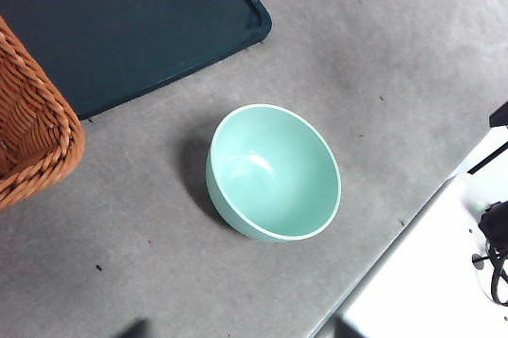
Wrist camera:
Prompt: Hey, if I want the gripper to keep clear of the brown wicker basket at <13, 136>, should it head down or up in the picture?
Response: down

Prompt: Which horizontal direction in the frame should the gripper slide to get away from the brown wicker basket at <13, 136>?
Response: right

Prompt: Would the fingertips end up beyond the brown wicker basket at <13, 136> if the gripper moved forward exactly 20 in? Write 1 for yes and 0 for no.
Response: 1

